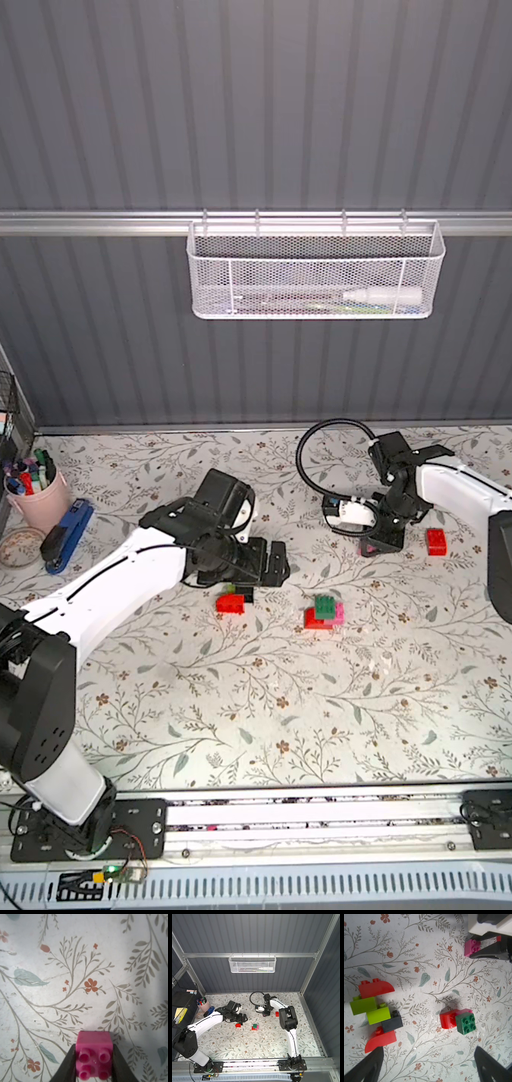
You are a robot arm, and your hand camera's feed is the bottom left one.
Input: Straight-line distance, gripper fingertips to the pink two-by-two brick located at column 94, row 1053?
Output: The pink two-by-two brick located at column 94, row 1053 is 1.5 centimeters away.
